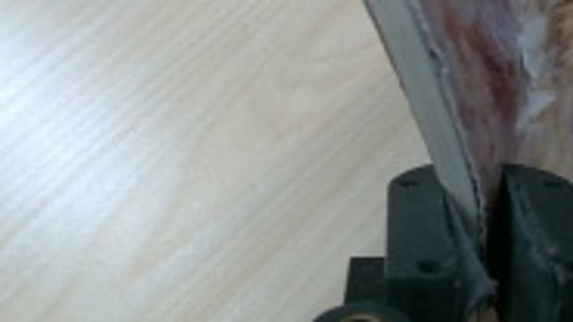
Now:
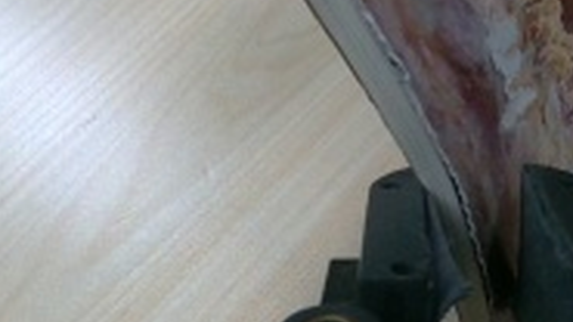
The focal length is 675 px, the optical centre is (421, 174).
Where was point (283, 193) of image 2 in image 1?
[338, 210]
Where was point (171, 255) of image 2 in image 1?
[221, 270]
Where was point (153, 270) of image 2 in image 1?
[202, 285]
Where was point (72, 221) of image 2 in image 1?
[113, 232]
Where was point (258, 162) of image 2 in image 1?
[310, 178]
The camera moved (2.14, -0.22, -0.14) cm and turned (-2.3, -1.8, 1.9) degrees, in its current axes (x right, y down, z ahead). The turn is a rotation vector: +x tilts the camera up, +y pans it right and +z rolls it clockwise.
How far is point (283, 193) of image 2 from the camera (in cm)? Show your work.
Same point in image 1: (338, 210)
Lens distortion: small
Corrected for the turn = (338, 210) rotated by (2.3, 1.8, -1.9) degrees = (360, 185)
Parallax in x = 360 − 283 = 77 px
Pixels from centre = 360 − 421 = -61 px
Depth = (focal length × move right − pixels from centre × move ahead) / parallax = (675 × 2.14 − (-61) × (-0.14)) / 77 = (1444.5 − 8.54) / 77 = 1435.96 / 77 = 18.6 cm
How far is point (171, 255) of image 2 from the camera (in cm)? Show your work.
Same point in image 1: (221, 270)
Lens distortion: small
Corrected for the turn = (221, 270) rotated by (2.3, 1.8, -1.9) degrees = (248, 248)
Parallax in x = 248 − 171 = 77 px
Pixels from centre = 248 − 421 = -173 px
Depth = (focal length × move right − pixels from centre × move ahead) / parallax = (675 × 2.14 − (-173) × (-0.14)) / 77 = (1444.5 − 24.22) / 77 = 1420.28 / 77 = 18.4 cm
